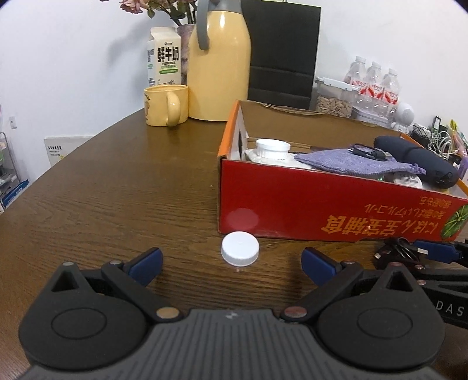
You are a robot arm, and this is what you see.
Toward the milk carton at [164, 46]: must the white bottle cap at [239, 245] shift left or right in the frame?
Answer: Left.
To get to the purple knit cloth at [340, 161] in this view, which way must the milk carton at [164, 46] slide, left or right?
Answer: Right.
Which way does the purple knit cloth at [340, 161] have to go in the picture to reach the white bottle cap at [239, 245]? Up or down?
Answer: Down.
Down or up: in the picture, where is the white bottle cap at [239, 245] compared with the milk carton at [164, 46]?
Answer: Down.
Can you tell whether the purple knit cloth at [340, 161] is farther from the camera or closer to it than the milk carton at [164, 46]?
Answer: Closer.
